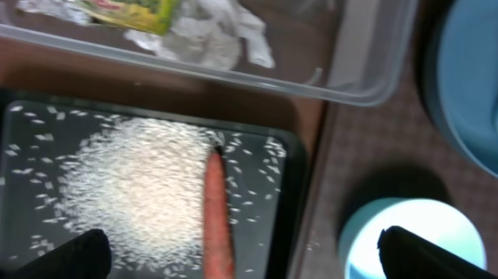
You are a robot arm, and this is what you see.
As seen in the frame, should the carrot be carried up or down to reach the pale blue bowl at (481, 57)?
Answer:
up
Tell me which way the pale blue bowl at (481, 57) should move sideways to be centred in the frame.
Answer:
left
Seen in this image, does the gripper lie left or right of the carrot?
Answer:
right
